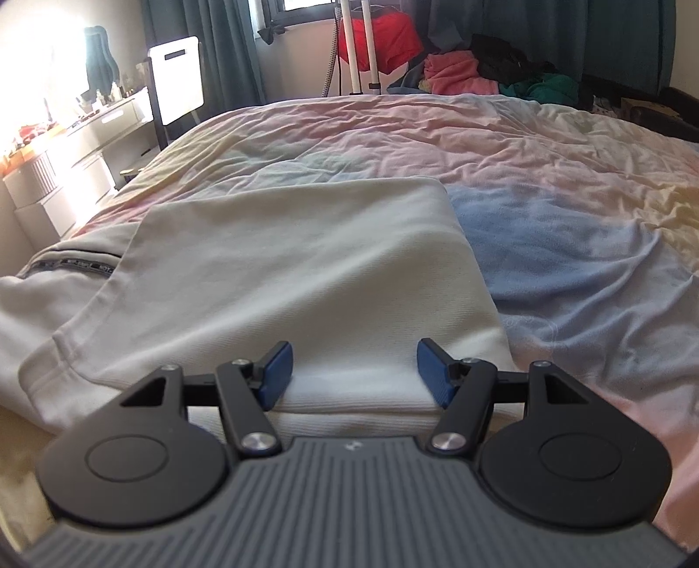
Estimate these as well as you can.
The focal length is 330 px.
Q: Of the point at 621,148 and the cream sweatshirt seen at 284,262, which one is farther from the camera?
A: the point at 621,148
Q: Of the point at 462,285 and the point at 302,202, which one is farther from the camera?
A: the point at 302,202
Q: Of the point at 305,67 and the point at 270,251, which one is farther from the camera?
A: the point at 305,67
